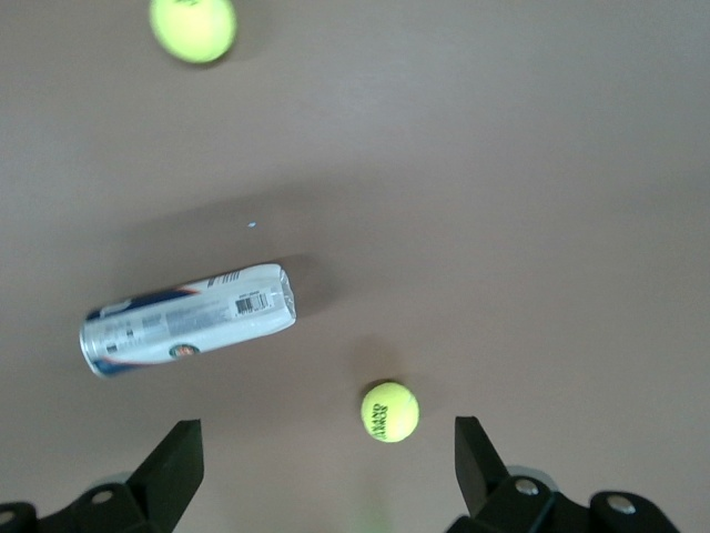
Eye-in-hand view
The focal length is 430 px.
I need to know: is the spot at pixel (x=535, y=126) over 20 centimetres from the camera? (Y/N) Y
I'd like the distance from the camera to the spot at pixel (x=560, y=347). Report lengths in centimetres. Digits only. 54.8
Depth reading at the spot at pixel (x=518, y=104)? Report lengths in centimetres. Digits only. 45.7
Looking at this photo, what's the depth of the spot at pixel (x=355, y=103)? Report lengths in centimetres. Digits only. 44.7
What distance separates the spot at pixel (x=46, y=359) from the camera? Report lengths in centimetres. Digits only. 50.8
The spot at pixel (x=196, y=67) is how far from the camera? Report lengths in centimetres. Digits only. 42.7
Estimate depth: the spot at pixel (x=506, y=288). Report lengths in centimetres. Digits only. 51.9
